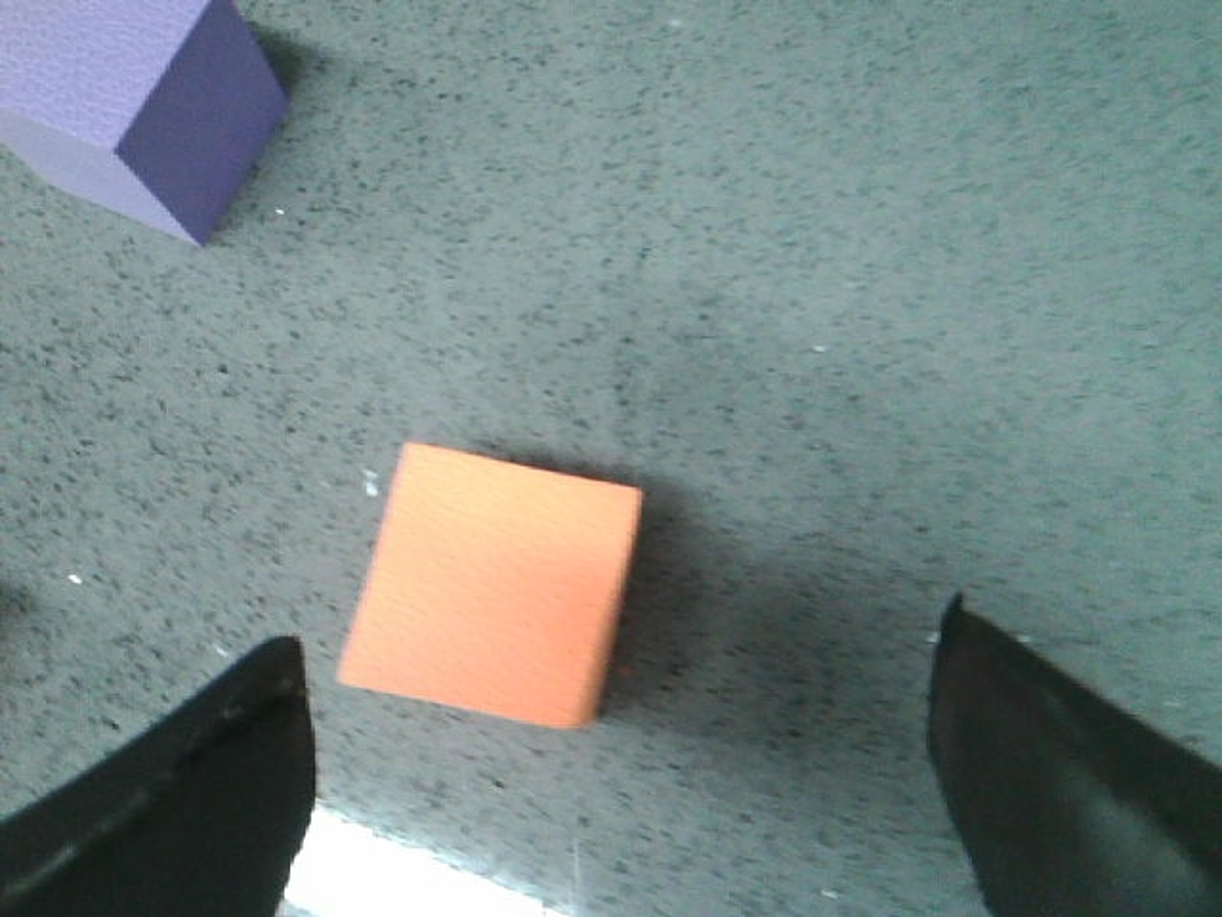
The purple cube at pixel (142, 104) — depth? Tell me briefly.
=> Roughly 10 inches from the viewpoint.
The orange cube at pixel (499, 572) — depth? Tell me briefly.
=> Roughly 9 inches from the viewpoint.
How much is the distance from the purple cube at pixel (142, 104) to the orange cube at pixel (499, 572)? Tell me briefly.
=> About 6 inches, straight-line.
